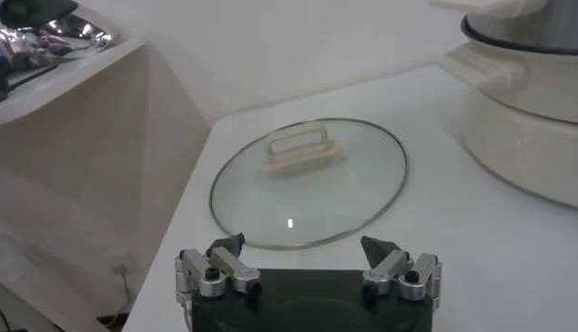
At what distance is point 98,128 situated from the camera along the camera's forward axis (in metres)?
0.704

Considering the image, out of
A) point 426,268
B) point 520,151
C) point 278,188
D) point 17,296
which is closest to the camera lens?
point 426,268

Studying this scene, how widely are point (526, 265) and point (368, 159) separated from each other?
21.5 cm

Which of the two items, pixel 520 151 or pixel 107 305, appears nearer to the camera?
pixel 520 151

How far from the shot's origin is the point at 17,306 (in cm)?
84.6

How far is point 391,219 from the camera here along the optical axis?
333 millimetres

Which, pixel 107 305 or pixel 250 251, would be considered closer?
pixel 250 251

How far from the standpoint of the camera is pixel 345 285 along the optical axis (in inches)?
6.03

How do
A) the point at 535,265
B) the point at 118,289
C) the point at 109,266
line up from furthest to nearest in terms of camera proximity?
1. the point at 118,289
2. the point at 109,266
3. the point at 535,265

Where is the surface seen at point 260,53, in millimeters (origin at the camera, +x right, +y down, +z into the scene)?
(-58, -224, 604)

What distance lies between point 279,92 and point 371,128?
24.7cm

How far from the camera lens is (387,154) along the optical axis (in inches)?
16.55

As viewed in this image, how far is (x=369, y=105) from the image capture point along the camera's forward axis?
53.9cm

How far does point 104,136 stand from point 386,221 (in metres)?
0.678

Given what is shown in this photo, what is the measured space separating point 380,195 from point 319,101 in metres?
0.296

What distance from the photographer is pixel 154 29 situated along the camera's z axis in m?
0.582

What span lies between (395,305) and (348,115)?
428 mm

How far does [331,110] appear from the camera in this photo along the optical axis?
1.841 ft

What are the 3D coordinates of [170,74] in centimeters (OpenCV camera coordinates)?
(-24.6, -19.1, 63.1)

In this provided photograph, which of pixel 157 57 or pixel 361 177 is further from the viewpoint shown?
pixel 157 57

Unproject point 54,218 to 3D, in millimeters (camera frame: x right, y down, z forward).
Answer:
(-671, 150, 866)

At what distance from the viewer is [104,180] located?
2.590ft

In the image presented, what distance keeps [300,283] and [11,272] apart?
1.038 m
